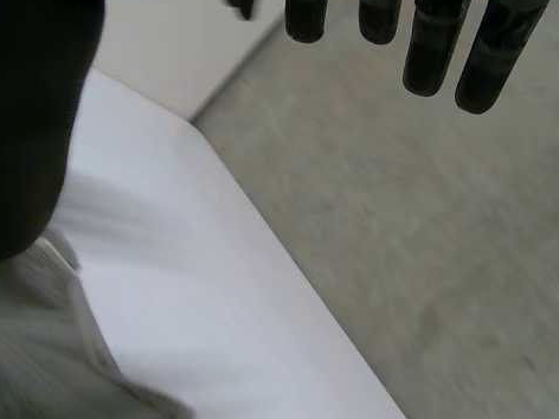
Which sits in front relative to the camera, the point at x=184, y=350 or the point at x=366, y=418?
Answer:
point at x=184, y=350
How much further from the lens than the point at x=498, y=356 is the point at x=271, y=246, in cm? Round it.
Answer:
15
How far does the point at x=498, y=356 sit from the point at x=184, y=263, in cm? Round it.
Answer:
40
